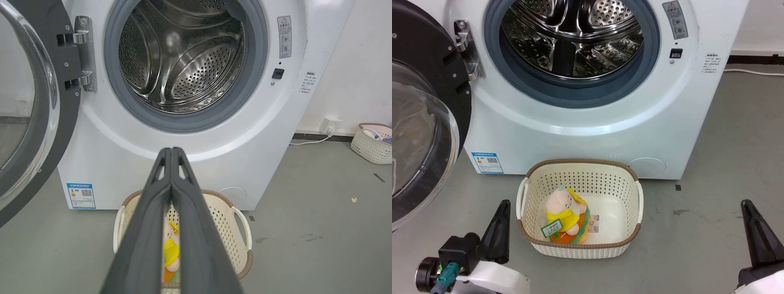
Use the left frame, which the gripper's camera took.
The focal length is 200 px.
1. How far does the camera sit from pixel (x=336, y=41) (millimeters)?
412 mm
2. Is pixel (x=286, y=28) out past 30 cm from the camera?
yep
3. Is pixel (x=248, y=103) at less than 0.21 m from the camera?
nope
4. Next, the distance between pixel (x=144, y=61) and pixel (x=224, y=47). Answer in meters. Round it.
0.30 m
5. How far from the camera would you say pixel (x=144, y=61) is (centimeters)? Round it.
72 cm
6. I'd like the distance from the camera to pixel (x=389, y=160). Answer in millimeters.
1140 mm
